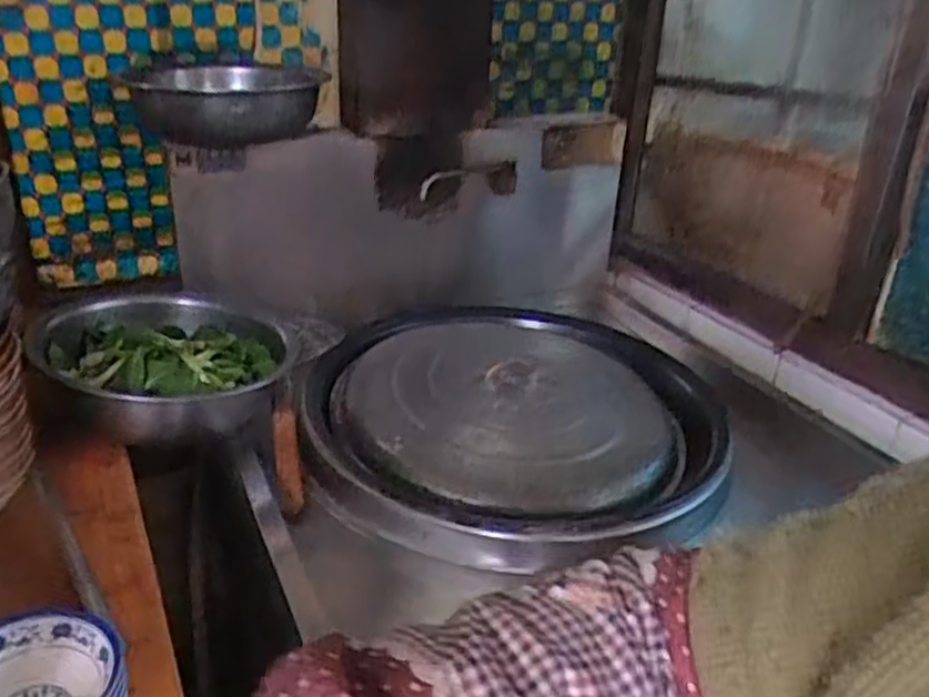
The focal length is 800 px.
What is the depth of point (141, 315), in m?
1.129
